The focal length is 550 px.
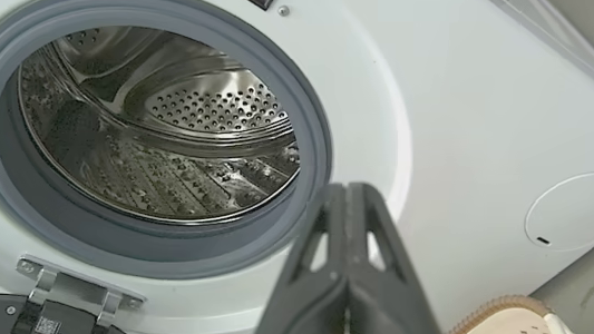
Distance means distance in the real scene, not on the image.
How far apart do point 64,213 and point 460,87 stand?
439 mm

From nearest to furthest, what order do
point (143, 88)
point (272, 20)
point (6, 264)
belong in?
point (272, 20) < point (6, 264) < point (143, 88)

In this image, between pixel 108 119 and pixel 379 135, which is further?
pixel 108 119

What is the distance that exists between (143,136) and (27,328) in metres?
0.428

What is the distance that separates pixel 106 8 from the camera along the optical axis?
44.1cm

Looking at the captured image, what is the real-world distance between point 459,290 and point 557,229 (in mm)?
132

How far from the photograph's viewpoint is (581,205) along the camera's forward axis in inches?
21.61

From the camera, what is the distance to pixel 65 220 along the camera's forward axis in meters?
0.615

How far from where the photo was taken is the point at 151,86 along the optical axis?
3.013ft

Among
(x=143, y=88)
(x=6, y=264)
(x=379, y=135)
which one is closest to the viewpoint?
(x=379, y=135)

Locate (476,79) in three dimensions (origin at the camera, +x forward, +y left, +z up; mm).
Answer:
(458, -151, 74)

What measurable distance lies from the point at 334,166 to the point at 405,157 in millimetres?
70

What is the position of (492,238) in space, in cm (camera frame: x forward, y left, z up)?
(57.7, -20.8, -7.7)

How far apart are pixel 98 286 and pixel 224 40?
356mm

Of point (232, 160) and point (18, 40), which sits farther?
point (232, 160)

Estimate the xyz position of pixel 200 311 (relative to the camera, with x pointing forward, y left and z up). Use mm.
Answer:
(679, 119, -176)

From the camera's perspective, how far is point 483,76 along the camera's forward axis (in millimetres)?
456

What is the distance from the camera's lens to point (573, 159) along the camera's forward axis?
0.514 m

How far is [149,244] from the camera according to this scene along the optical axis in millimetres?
655

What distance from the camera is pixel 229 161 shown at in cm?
95.6

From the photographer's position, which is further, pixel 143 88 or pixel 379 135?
pixel 143 88

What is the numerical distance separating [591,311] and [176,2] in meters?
0.542

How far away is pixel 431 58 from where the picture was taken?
445 mm
